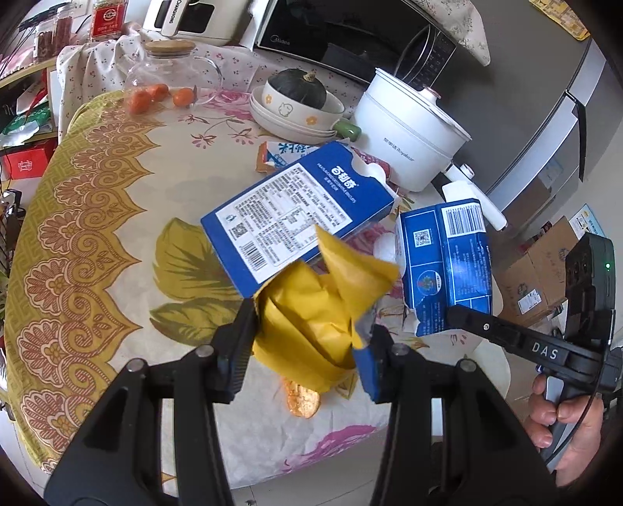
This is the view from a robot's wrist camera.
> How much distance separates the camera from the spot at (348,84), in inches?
It's about 19.2 inches away.
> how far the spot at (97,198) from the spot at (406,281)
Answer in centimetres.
32.6 centimetres
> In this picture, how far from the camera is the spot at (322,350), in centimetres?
About 10.3 centimetres.
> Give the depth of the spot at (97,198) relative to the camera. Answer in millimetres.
Close to 185 millimetres.
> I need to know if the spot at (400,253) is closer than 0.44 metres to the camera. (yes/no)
yes
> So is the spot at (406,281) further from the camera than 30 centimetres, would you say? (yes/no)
no
